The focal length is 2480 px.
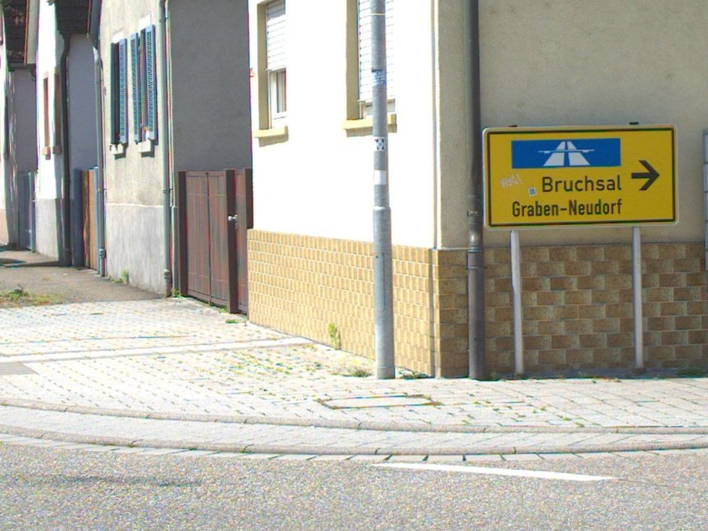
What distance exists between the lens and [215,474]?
1299 centimetres

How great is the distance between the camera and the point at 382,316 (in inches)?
783

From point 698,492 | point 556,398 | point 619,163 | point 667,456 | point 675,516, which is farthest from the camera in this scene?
point 619,163

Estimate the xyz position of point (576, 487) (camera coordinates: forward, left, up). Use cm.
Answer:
(1206, -108, -107)

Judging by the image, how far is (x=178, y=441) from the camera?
14751 mm

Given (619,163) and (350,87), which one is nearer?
(619,163)

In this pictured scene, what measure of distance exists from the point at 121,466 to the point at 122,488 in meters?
0.87

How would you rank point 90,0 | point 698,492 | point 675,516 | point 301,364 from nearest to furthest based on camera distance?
1. point 675,516
2. point 698,492
3. point 301,364
4. point 90,0

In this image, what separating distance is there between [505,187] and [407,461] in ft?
12.4

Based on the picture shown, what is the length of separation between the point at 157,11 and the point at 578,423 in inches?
783

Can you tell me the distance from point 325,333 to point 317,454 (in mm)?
8031

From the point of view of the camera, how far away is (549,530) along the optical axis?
10222 millimetres

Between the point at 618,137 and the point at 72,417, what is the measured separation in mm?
4304

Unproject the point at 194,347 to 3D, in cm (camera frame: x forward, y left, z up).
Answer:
(2198, 142, -72)

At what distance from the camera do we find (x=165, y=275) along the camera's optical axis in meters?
33.9

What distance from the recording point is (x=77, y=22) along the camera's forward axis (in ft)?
153

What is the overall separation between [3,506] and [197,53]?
1959 centimetres

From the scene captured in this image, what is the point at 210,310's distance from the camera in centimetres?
2813

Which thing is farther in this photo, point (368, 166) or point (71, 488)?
point (368, 166)

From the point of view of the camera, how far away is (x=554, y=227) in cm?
1728

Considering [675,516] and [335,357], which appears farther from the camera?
[335,357]

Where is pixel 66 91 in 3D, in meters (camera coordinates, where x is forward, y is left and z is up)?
(48.88, 5.68, 3.42)

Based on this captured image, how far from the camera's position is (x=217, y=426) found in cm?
1535
